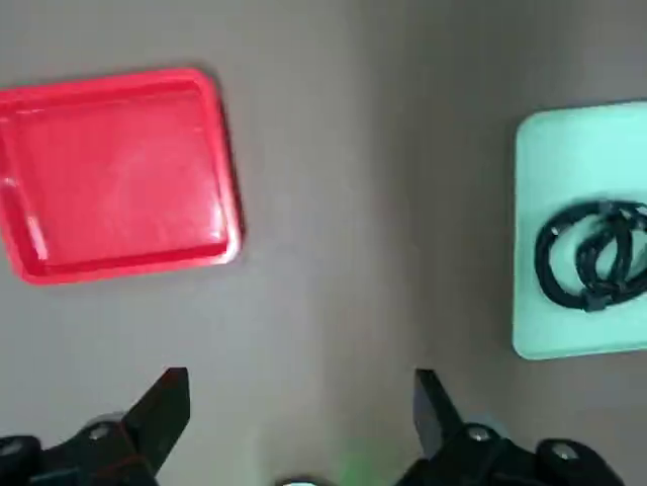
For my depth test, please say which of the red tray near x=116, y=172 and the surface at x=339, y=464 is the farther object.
the surface at x=339, y=464

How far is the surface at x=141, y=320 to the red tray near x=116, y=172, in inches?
8.9 in

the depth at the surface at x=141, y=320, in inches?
24.0 in

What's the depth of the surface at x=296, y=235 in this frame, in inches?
22.7 in

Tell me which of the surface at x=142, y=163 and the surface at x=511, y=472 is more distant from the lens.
the surface at x=142, y=163

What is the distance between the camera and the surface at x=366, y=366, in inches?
24.9 in

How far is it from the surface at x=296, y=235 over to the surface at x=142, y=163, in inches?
9.4 in

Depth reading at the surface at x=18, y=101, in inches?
19.8 in

